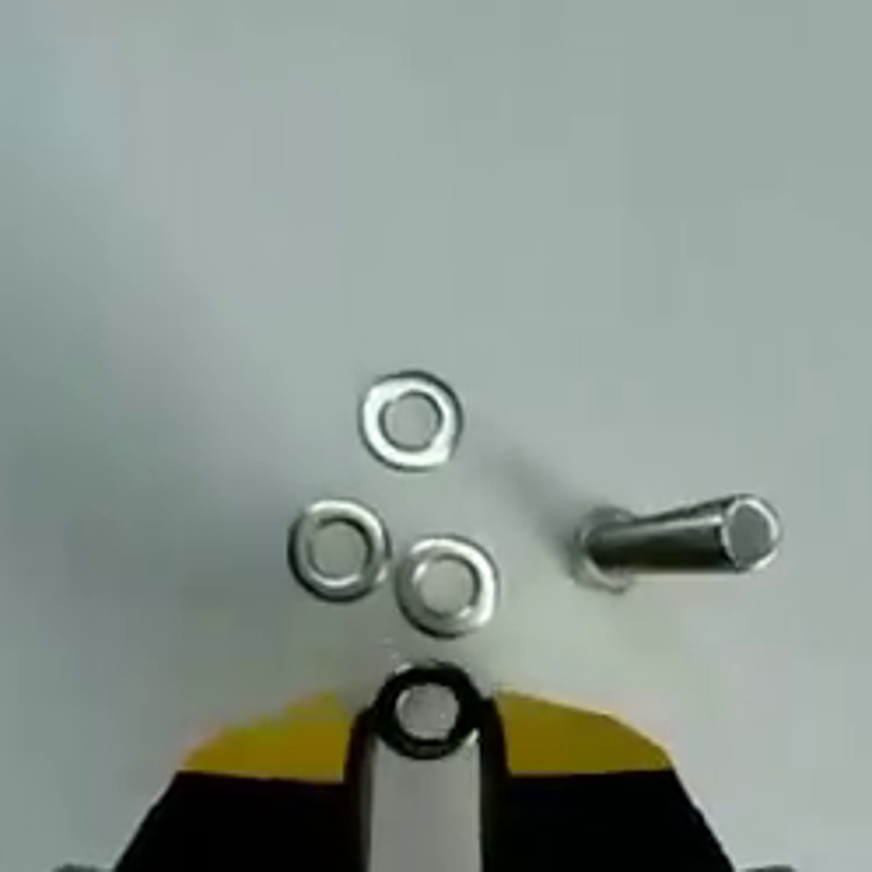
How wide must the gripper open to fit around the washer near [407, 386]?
19mm
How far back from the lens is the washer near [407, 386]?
145mm
